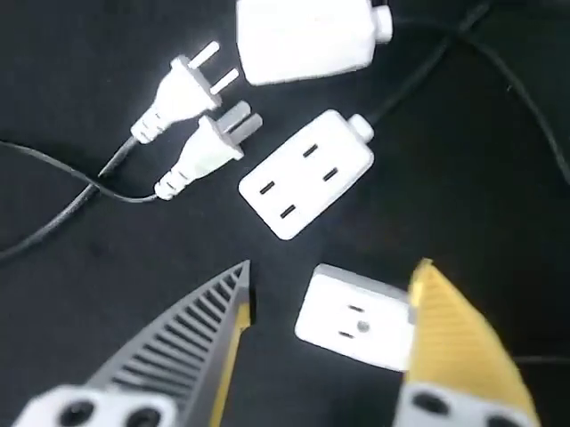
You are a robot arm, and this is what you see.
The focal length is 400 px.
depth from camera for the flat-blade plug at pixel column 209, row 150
6.4 inches
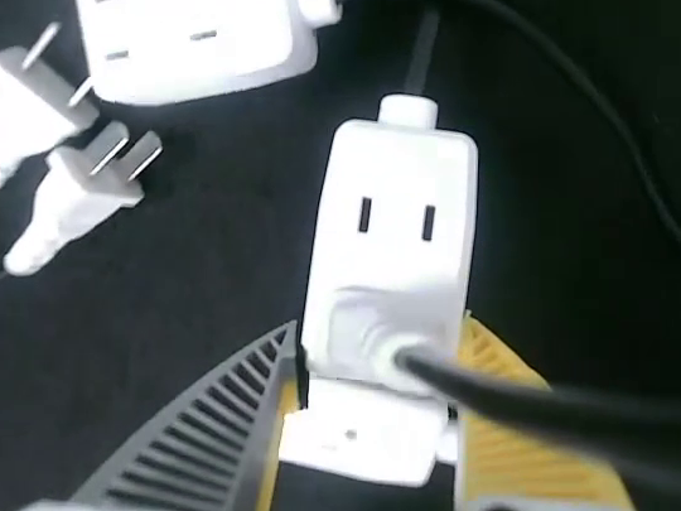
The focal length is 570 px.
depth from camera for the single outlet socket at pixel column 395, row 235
4.3 inches
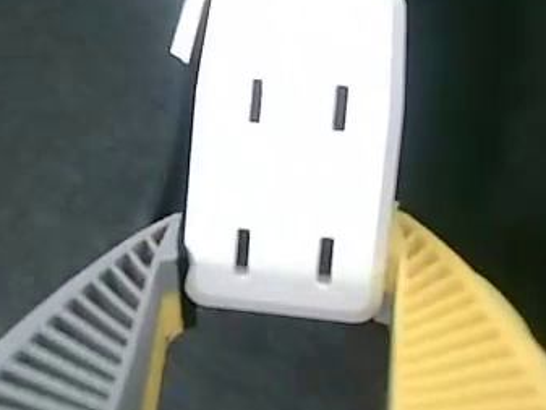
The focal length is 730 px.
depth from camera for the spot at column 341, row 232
4.0 inches
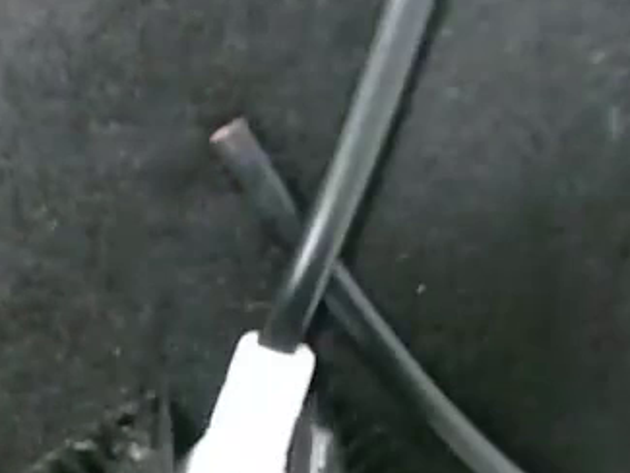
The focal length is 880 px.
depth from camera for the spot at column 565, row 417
4.6 inches
